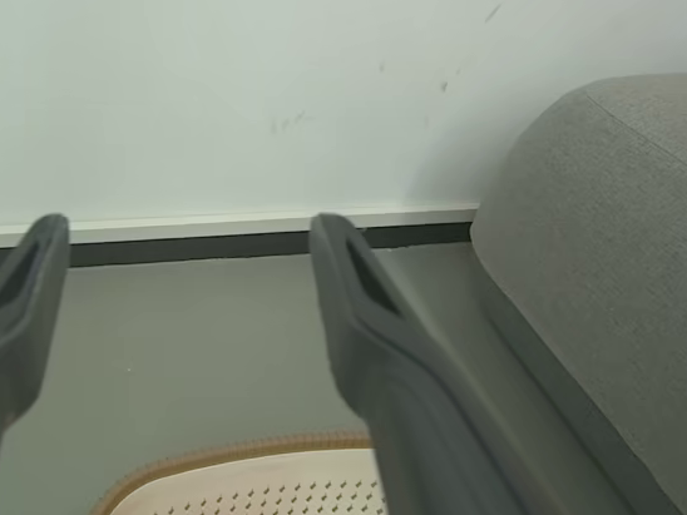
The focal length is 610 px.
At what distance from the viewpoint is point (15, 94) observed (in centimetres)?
54.8

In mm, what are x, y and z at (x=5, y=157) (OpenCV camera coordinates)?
(-357, -107, 585)

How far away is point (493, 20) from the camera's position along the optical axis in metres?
0.729

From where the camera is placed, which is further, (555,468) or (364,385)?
(555,468)

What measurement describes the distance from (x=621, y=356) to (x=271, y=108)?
0.414 meters

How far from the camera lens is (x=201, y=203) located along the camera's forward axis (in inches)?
28.72

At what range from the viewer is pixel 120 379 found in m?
0.623

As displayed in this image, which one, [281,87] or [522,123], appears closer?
[281,87]

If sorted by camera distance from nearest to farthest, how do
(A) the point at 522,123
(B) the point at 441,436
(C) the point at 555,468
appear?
(B) the point at 441,436 → (C) the point at 555,468 → (A) the point at 522,123

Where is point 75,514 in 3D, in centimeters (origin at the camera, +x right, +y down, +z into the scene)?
(-23.1, 22.9, 50.7)

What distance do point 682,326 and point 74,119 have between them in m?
0.580

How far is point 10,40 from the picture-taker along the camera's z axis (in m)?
0.514

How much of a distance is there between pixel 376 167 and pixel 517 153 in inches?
6.76

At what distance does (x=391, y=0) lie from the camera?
0.661 meters

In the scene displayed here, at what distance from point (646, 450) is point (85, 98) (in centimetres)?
61.1

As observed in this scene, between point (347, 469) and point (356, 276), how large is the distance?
1.394ft

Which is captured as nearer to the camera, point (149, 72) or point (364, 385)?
point (364, 385)

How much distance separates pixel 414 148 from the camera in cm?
80.6

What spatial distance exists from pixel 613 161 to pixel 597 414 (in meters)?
0.237

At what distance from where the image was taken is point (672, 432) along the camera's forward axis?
57.0 cm

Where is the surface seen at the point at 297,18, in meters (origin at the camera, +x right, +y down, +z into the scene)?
(-0.044, -0.252, 0.628)

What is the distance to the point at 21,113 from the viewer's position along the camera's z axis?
563 mm

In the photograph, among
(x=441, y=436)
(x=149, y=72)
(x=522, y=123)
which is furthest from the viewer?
(x=522, y=123)
